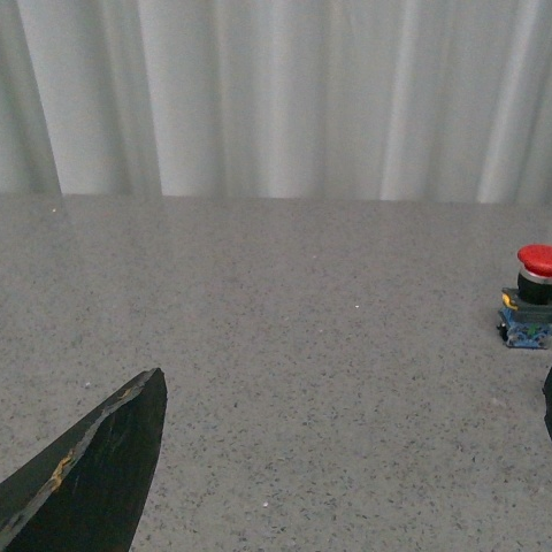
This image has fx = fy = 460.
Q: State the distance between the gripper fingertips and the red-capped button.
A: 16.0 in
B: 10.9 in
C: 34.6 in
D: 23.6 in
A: B
